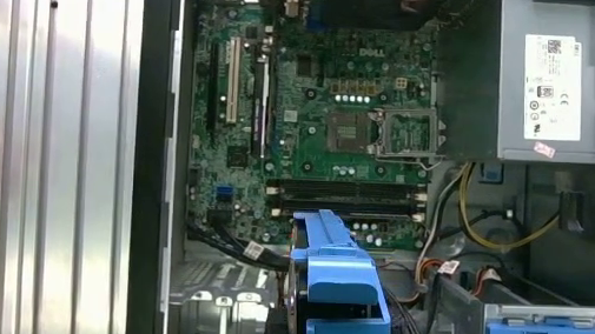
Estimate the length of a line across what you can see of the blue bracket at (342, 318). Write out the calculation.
Real size ~ 2.1 cm
Edges: (307, 322), (388, 314)
Size in the image = sqrt((388 - 307)**2 + (322 - 314)**2) = 81 px
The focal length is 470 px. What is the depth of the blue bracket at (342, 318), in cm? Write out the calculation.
Depth = focal length * real size / size in the image = 470 * 2.1 / 81 = 12.2 cm
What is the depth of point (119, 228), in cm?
48.9
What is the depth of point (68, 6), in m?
0.50
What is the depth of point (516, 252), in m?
0.48
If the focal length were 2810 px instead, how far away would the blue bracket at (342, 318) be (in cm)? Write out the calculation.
Depth = focal length * real size / size in the image = 2810 * 2.1 / 81 = 72.9 cm
